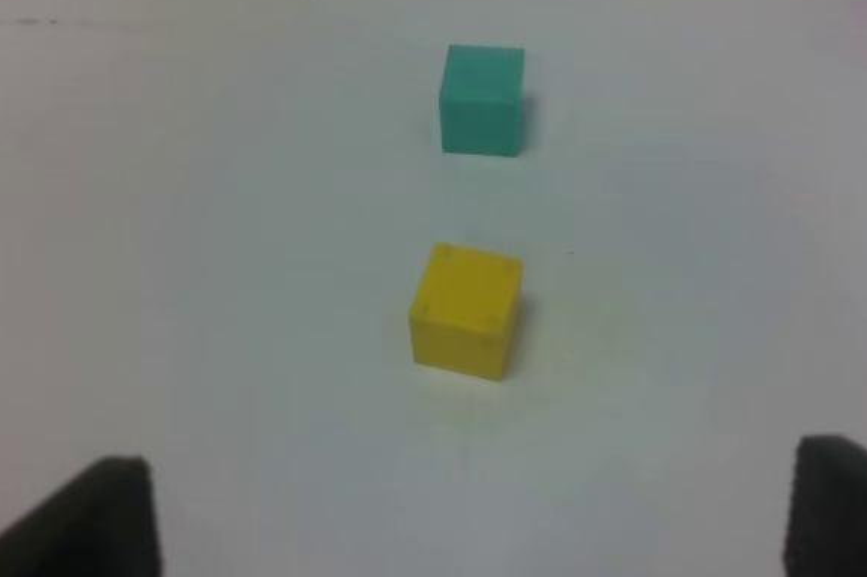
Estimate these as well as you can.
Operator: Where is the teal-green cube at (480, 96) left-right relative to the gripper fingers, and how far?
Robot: Compared with the fingertips, the teal-green cube at (480, 96) sits off to the side by 24 millimetres right.
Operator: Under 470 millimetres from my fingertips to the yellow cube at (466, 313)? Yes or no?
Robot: Yes
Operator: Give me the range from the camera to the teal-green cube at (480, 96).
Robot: By my estimate, the teal-green cube at (480, 96) is 460 millimetres from the camera.
